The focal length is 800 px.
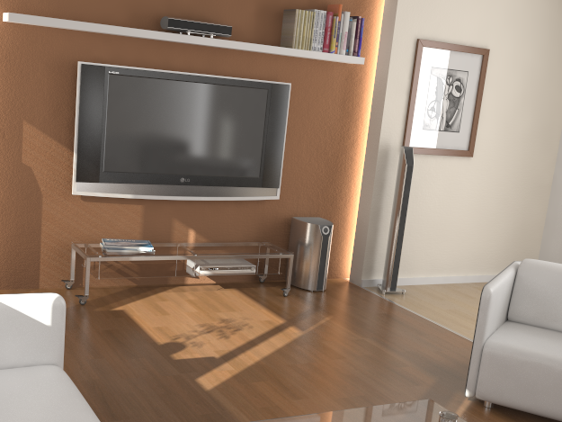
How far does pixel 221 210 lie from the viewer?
6.05 meters

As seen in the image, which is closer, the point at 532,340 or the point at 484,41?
the point at 532,340

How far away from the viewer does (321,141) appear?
250 inches

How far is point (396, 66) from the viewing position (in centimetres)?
625

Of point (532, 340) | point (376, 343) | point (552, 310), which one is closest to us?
point (532, 340)

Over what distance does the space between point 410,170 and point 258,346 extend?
216 centimetres

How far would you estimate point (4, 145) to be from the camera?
521 centimetres

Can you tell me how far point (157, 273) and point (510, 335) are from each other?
2469 millimetres

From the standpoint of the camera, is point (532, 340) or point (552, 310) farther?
point (552, 310)

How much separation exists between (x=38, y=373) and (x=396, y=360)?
240 centimetres

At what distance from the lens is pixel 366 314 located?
5.70m

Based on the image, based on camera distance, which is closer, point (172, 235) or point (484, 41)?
point (172, 235)

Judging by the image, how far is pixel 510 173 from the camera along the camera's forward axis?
277 inches

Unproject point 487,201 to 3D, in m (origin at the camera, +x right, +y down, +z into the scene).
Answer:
(1.80, -0.08, 6.98)

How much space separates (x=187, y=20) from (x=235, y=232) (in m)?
1.62

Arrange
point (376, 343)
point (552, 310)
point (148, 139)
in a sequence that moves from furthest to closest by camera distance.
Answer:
point (148, 139), point (376, 343), point (552, 310)

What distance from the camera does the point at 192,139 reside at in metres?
5.73

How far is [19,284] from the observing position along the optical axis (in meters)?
5.42

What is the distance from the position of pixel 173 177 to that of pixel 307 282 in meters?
1.34

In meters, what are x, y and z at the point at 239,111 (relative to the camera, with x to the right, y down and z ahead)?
(-0.30, -0.72, 5.86)

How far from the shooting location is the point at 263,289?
6.09 meters

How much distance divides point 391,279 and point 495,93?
183 cm

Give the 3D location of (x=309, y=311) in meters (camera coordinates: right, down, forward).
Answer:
(0.20, 0.71, 5.62)
